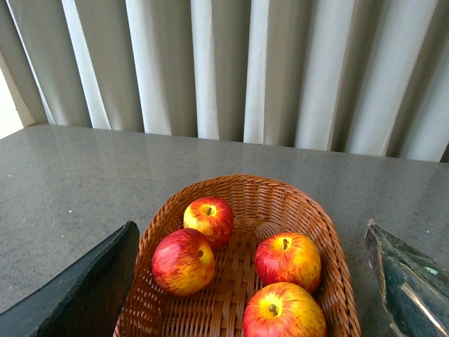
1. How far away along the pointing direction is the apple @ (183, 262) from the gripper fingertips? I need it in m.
Around 0.128 metres to go.
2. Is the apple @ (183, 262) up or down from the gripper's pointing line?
The gripper should go down.
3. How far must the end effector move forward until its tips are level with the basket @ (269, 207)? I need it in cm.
Roughly 27.8 centimetres.
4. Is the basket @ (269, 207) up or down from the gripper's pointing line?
Move the gripper down.
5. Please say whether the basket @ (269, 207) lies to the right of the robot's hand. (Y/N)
Y
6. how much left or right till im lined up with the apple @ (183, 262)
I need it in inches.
Close to 2.0 inches left.
